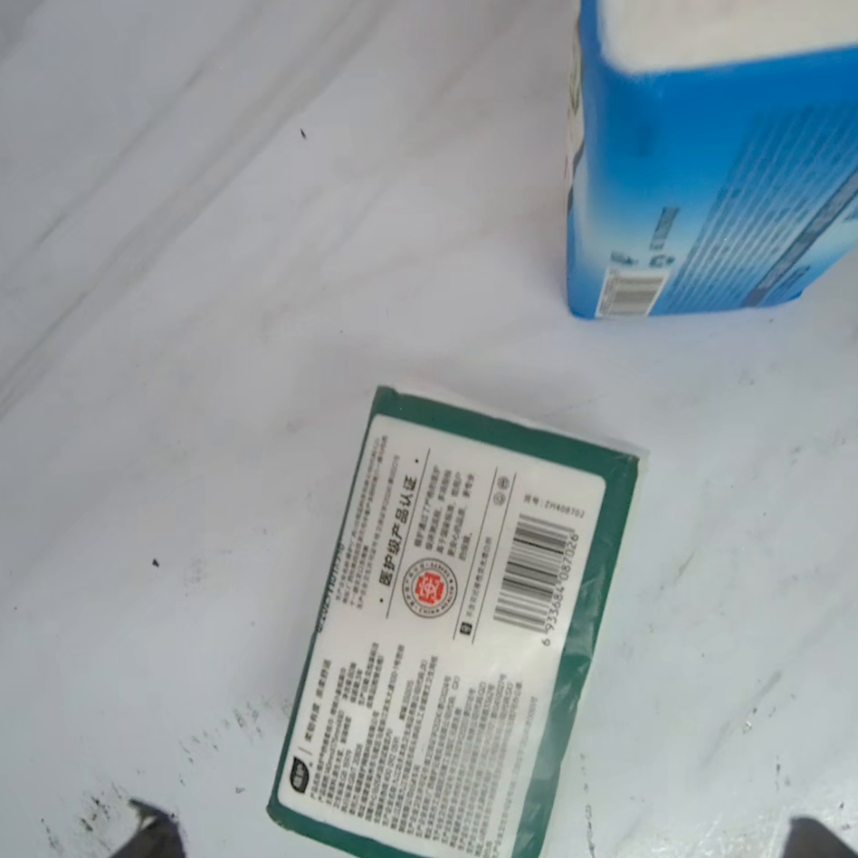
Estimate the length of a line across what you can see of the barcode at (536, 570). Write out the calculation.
Physical size ≈ 3.1 cm
Edge pixels: (520, 626), (550, 523)
Size in the image = √((550 - 520)² + (626 - 523)²) = 107 px
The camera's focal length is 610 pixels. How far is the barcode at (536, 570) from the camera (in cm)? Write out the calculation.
Distance = focal length × physical size / size in the image = 610 × 3.1 / 107 = 17.7 cm
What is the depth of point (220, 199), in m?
0.259
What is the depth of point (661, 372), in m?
0.238
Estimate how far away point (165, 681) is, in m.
0.256
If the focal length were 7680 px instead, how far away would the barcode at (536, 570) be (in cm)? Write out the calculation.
Distance = focal length × physical size / size in the image = 7680 × 3.1 / 107 = 222.5 cm
